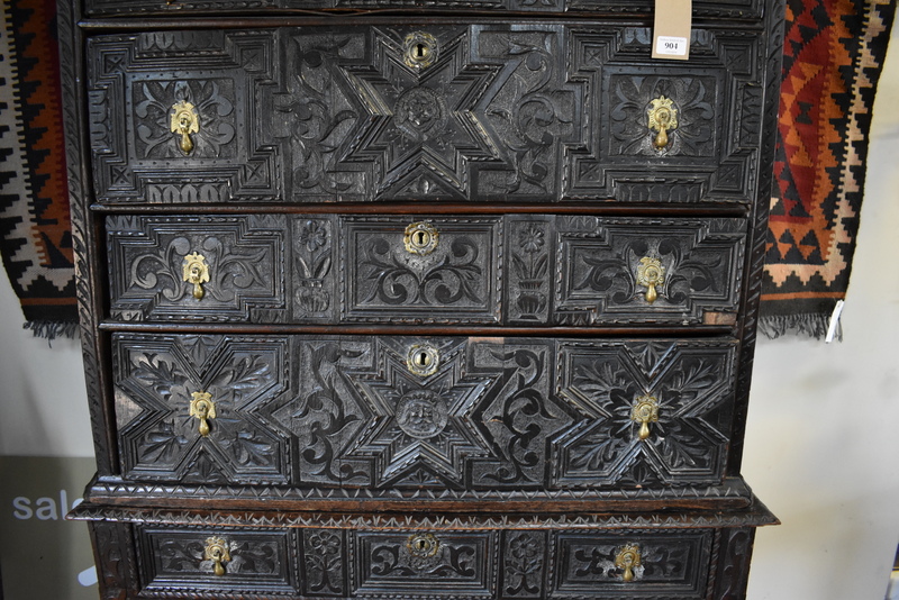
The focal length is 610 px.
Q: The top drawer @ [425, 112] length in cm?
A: 91.5 centimeters
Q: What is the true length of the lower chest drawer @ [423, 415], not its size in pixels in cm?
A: 90.0 centimeters
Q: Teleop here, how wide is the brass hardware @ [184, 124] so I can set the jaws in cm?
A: 4.2 centimeters
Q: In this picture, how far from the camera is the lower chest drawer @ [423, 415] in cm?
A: 88.3 centimeters
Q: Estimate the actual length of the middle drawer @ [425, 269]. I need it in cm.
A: 88.8 centimeters
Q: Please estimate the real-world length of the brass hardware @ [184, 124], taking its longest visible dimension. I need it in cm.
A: 7.3 centimeters
